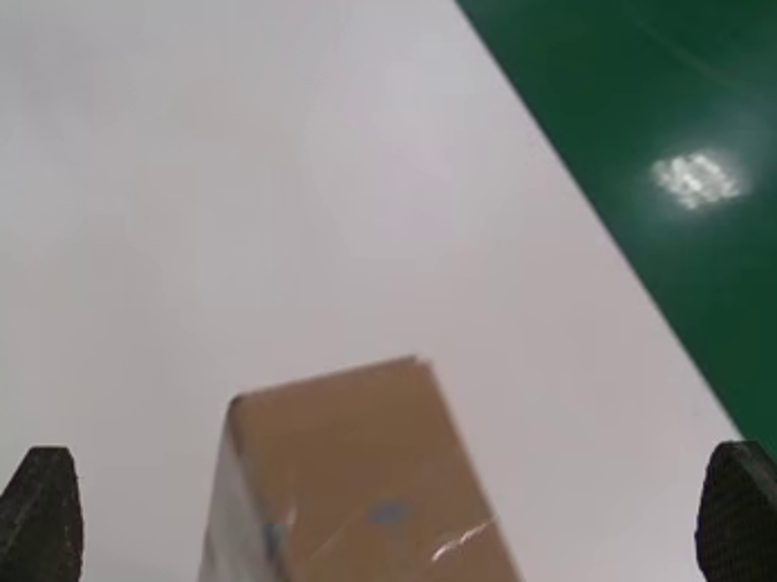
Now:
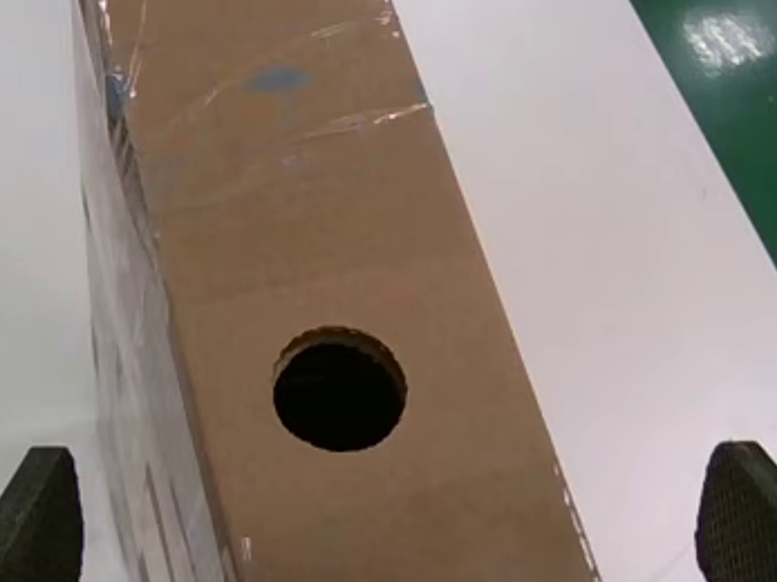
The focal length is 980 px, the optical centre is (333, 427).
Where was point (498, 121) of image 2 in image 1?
[507, 368]
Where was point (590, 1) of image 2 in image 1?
[575, 253]
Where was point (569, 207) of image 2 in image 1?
[577, 439]
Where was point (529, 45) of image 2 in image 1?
[528, 298]
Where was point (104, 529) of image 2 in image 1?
out of view
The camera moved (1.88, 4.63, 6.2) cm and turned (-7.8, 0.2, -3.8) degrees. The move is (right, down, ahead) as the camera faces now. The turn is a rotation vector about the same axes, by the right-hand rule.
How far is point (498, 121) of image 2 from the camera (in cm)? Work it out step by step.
Match in image 1: (507, 368)
Lens distortion: small
With the camera's turn undone = (507, 368) rotated by (7.8, -0.2, 3.8) degrees = (514, 244)
Shift in y = 244 - 121 = 123 px
Pixels from centre = 244 - 427 = -183 px
Depth = (focal length * move down - pixels from centre * move ahead) / shift = (980 * 4.63 - (-183) * 6.2) / 123 = (4537.4 - (-1134.6)) / 123 = 5672 / 123 = 46.1 cm
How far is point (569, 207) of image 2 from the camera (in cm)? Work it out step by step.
Match in image 1: (577, 439)
Lens distortion: small
With the camera's turn undone = (577, 439) rotated by (7.8, -0.2, 3.8) degrees = (578, 321)
Shift in y = 321 - 207 = 114 px
Pixels from centre = 321 - 427 = -106 px
Depth = (focal length * move down - pixels from centre * move ahead) / shift = (980 * 4.63 - (-106) * 6.2) / 114 = (4537.4 - (-657.2)) / 114 = 5194.6 / 114 = 45.6 cm
